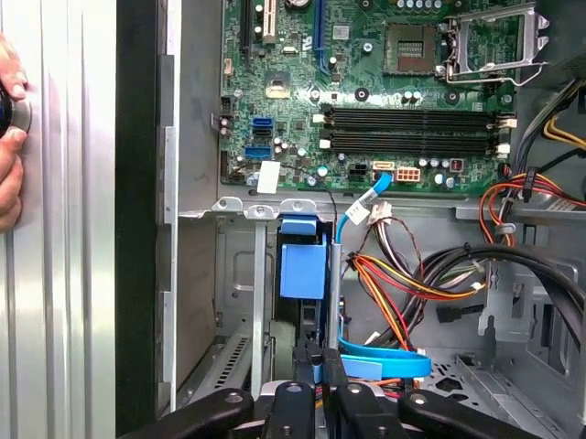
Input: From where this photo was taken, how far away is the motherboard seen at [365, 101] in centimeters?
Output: 30.4 centimeters.
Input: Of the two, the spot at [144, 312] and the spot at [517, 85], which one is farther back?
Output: The spot at [517, 85].
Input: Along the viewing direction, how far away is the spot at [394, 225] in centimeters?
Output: 31.8 centimeters.
